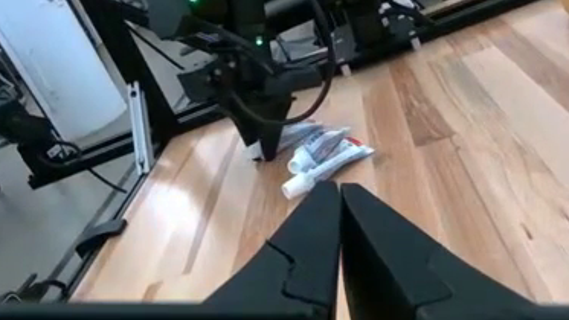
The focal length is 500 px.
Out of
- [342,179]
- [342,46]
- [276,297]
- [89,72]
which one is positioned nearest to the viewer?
[276,297]

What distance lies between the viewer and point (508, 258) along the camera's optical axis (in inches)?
12.48

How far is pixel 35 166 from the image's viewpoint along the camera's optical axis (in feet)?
2.88

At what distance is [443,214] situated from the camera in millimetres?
381

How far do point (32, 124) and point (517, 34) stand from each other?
768mm

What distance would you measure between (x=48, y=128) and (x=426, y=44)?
656mm

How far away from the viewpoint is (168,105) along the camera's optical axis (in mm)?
806

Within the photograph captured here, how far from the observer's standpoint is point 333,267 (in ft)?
0.23

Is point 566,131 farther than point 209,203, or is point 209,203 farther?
point 209,203

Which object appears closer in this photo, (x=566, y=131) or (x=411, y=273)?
(x=411, y=273)

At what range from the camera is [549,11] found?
0.63 m

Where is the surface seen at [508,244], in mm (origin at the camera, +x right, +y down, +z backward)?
(147, 55, -327)

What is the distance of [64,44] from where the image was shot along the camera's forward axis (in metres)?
4.02

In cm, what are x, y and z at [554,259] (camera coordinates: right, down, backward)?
(16.3, 6.0, -30.1)

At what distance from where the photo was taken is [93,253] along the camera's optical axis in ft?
1.89

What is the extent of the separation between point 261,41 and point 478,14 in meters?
0.36

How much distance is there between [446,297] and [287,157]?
1.698ft

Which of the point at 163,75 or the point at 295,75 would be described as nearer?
the point at 295,75

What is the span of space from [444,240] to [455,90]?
0.25 m

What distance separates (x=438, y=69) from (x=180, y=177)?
1.178 ft

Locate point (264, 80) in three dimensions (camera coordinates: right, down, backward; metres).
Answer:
(-0.022, -0.088, -0.541)

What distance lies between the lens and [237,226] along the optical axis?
49.1 centimetres

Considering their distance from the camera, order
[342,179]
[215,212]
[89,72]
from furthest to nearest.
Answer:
[89,72] > [215,212] > [342,179]
